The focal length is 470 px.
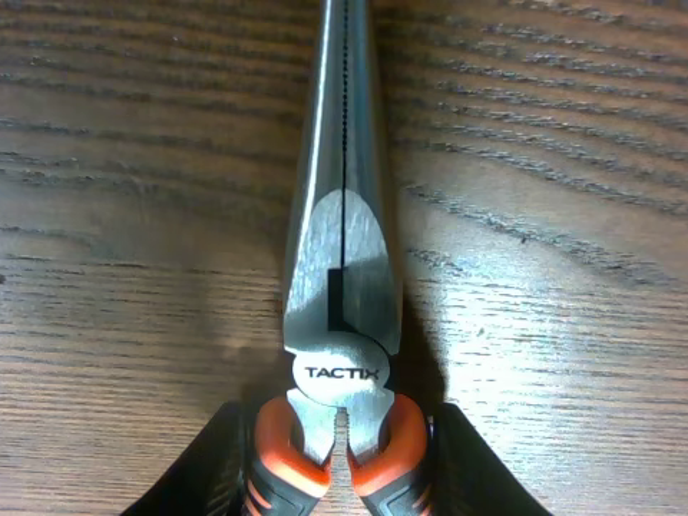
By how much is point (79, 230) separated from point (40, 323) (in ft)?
0.075

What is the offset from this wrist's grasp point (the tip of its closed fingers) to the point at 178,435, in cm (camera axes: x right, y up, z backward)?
(-3.5, -0.4, -0.7)

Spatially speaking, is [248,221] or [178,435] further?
[178,435]

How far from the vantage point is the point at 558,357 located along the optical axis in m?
0.094

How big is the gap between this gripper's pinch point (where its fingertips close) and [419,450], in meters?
0.020

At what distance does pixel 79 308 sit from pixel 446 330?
69mm

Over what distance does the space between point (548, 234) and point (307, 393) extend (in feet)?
0.163

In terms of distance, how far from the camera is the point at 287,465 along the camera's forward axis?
0.080m

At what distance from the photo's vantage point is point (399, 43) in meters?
0.066

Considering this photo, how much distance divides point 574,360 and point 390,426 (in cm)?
4.1

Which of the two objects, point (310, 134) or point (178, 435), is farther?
point (178, 435)

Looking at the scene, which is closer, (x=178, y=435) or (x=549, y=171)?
(x=549, y=171)

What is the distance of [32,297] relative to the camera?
84 millimetres

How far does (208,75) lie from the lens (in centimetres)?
6.8

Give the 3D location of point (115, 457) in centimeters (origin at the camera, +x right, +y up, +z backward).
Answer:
(-5.2, -4.5, -10.4)

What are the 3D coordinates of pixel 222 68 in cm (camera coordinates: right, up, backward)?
(-1.8, 2.8, -6.7)

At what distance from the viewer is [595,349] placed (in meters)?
0.093

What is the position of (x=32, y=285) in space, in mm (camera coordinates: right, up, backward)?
(-57, -5, -83)

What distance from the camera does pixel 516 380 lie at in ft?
0.316

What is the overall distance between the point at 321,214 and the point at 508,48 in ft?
0.118

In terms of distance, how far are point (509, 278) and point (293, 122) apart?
0.155 feet

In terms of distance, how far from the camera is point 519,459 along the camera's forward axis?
108 mm

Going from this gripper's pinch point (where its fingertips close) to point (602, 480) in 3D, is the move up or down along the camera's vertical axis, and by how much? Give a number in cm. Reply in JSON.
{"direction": "down", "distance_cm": 1.9}

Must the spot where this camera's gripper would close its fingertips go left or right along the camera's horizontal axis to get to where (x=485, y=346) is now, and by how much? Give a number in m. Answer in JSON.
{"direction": "right", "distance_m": 0.029}

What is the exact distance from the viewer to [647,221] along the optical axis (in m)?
0.080
